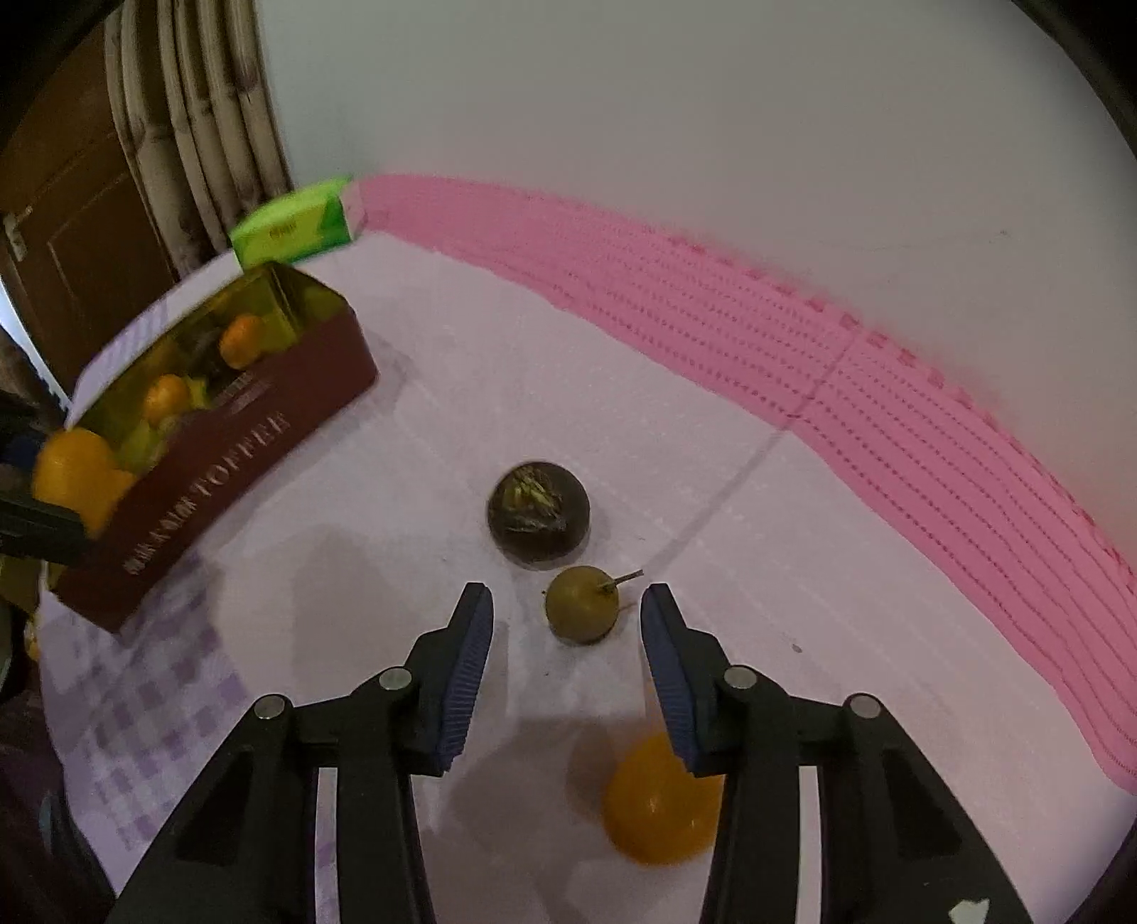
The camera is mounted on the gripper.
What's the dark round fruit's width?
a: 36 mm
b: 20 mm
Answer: a: 36 mm
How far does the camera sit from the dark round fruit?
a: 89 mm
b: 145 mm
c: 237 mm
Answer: b: 145 mm
